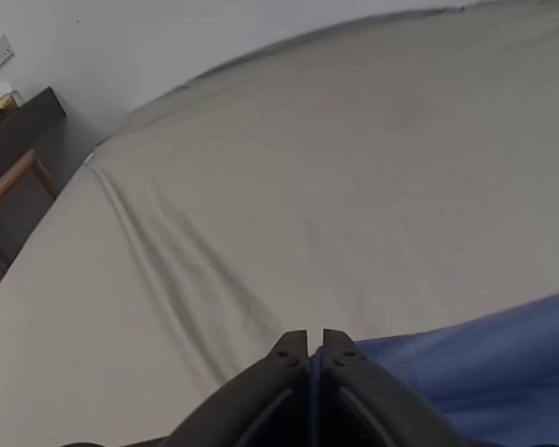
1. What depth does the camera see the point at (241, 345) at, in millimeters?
272 millimeters
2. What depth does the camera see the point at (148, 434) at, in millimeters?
237 millimeters
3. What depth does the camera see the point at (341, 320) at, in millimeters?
256 millimeters
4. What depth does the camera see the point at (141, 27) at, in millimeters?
918 millimeters
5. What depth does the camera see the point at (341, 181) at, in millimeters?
379 millimeters
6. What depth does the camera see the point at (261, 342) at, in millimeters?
268 millimeters
